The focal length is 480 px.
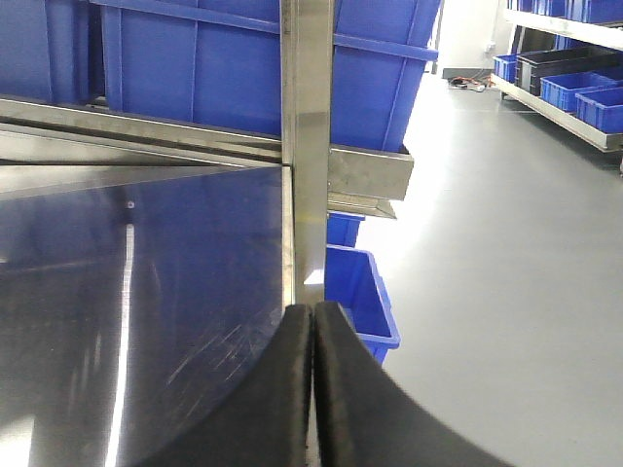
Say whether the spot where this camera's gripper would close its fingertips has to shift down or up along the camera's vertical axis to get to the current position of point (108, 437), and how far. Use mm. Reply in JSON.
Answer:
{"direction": "down", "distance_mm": 89}

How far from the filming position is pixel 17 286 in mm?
389

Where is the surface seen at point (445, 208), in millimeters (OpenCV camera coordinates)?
(658, -47, 2388)

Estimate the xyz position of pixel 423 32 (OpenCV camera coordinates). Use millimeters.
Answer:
(157, -262, 684)

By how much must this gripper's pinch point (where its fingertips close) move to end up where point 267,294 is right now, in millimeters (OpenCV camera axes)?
(-37, 32, 272)

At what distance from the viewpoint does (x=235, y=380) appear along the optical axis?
0.306 m

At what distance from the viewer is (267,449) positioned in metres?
0.061

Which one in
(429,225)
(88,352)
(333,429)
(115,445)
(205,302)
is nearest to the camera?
(333,429)

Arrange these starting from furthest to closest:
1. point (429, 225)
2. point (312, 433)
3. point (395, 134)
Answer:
1. point (429, 225)
2. point (395, 134)
3. point (312, 433)

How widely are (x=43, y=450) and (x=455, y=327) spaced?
147.8 cm

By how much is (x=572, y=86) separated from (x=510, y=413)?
2964 millimetres

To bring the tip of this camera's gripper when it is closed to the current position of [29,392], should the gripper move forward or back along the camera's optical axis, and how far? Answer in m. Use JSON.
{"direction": "forward", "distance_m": 0.170}

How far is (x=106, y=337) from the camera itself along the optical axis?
0.338 meters

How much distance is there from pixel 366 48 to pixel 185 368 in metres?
0.515

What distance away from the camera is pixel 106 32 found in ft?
2.189

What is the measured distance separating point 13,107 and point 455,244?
5.786 ft

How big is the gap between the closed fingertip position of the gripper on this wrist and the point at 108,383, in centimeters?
23.0

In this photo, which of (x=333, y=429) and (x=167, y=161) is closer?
(x=333, y=429)

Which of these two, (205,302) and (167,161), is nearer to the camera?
(205,302)

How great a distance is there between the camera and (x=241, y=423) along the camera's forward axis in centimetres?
6.8

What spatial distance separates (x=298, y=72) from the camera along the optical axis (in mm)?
600

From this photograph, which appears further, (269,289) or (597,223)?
(597,223)

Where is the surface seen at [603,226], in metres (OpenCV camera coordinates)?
(1.342, 0.037, 2.250)

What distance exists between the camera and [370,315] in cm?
119.1

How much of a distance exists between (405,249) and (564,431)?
3.033 feet

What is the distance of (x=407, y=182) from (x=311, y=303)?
234 mm

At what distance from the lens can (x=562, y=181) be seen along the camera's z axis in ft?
8.958
